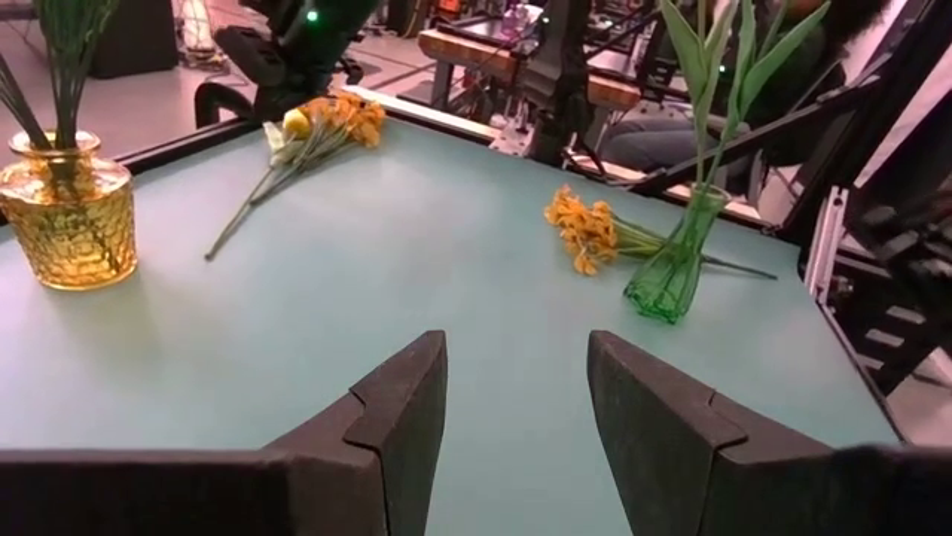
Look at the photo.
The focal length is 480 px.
### If the gripper's shell got scuffed by the green vase seen at <662, 285>, which side, left or right in the camera's view, would the scuff least likely be on?
Left.

### Suppose the photo is turned upside down. Does the yellow vase seen at <64, 186> end up nearer the bottom than the green vase seen at <662, 285>?
Yes.

### Which way should the gripper move sideways to back away from the green vase seen at <662, 285>, right or left, from the camera's view?
Left.

### Which direction, left or right, would the yellow vase seen at <64, 186> travel in this view if relocated to the gripper's other side?
Right.

